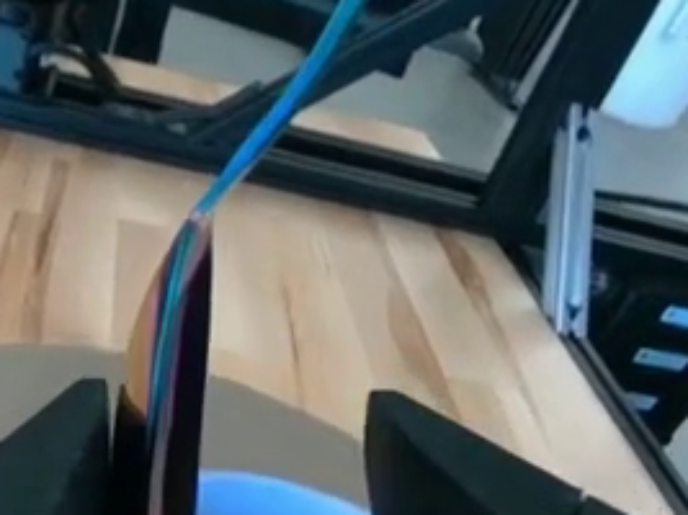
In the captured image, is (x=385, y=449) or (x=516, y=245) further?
(x=516, y=245)

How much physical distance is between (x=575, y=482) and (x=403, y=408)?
0.366 meters

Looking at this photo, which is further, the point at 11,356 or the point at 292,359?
the point at 292,359

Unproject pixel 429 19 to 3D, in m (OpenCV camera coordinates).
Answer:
(0.053, -0.159, 0.583)

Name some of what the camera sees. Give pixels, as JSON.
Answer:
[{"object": "thin teal handle", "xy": [318, 50]}]

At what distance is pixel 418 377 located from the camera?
1.523 ft

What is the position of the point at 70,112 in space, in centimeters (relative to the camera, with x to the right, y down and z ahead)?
(-18.2, -9.8, 53.7)

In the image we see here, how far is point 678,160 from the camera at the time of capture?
3772 mm

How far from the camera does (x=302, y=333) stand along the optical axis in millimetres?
458

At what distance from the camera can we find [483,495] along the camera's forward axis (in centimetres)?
7.8

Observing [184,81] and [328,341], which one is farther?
[184,81]

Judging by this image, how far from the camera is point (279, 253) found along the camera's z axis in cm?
51.9

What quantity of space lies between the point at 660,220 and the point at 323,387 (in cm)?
44.7

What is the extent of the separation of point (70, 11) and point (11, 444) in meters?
0.508

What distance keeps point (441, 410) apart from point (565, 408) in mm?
86

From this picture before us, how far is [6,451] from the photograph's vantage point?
0.253 ft

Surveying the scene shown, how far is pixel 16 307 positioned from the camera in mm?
382

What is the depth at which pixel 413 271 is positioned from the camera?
564 mm
